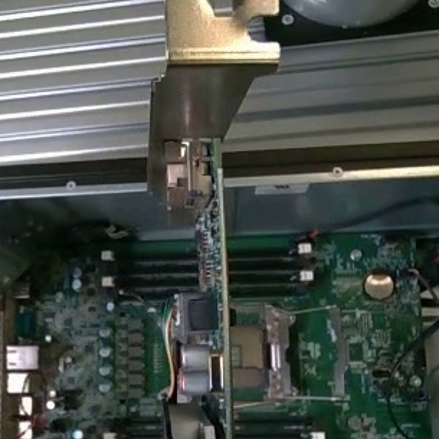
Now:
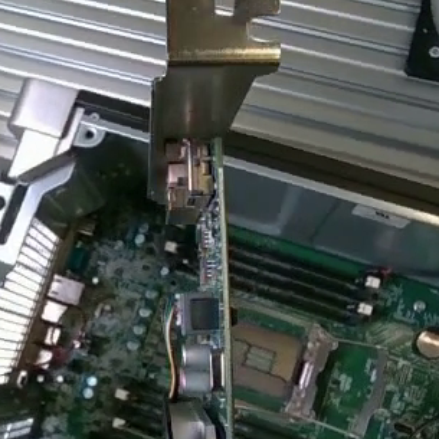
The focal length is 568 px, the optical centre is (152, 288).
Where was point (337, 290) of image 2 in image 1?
[275, 266]
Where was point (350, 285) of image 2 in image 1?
[286, 258]
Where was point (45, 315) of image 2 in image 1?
[10, 389]
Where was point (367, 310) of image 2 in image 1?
[309, 275]
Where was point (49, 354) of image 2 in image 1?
[28, 424]
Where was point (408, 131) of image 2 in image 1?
[289, 98]
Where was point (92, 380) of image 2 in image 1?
[78, 434]
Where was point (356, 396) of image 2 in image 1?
[328, 359]
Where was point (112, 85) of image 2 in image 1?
[4, 149]
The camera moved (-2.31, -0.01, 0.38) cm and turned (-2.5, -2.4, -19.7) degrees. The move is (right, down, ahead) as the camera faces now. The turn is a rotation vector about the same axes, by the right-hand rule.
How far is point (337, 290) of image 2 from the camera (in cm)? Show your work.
Match in image 1: (275, 266)
Lens distortion: small
With the camera's turn undone = (275, 266) rotated by (2.5, 2.4, 19.7) degrees = (304, 289)
Disparity in x = 304 - 337 = -33 px
Pixels from centre = 304 - 152 = 152 px
Depth = (focal length * move right - pixels from centre * move ahead) / disparity = (568 * (-2.31) - 152 * 0.38) / (-33) = (-1312.08 - 57.76) / (-33) = -1369.84 / (-33) = 41.5 cm
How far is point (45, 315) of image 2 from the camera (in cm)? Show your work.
Match in image 1: (10, 389)
Lens distortion: small
With the camera's turn undone = (10, 389) rotated by (2.5, 2.4, 19.7) degrees = (14, 314)
Disparity in x = 14 - 45 = -31 px
Pixels from centre = 14 - 152 = -138 px
Depth = (focal length * move right - pixels from centre * move ahead) / disparity = (568 * (-2.31) - (-138) * 0.38) / (-31) = (-1312.08 - (-52.44)) / (-31) = -1259.64 / (-31) = 40.6 cm
